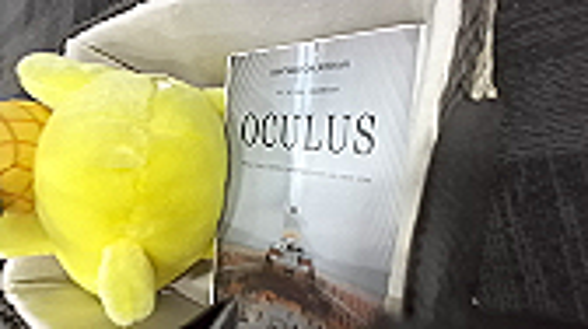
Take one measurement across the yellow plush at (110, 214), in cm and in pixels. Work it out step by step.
Physical span ≈ 18.2 cm
Opposite edges: (101, 300), (127, 71)
Apparent span = sqrt((127 - 101)^2 + (300 - 71)^2) = 230 px
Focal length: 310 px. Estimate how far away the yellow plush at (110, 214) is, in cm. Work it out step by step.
Depth = focal length * physical span / apparent span = 310 * 18.2 / 230 = 24.5 cm
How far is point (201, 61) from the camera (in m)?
0.296
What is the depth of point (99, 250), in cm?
23.8
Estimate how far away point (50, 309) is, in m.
0.265
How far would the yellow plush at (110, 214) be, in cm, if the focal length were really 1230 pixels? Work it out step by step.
Depth = focal length * physical span / apparent span = 1230 * 18.2 / 230 = 97.3 cm
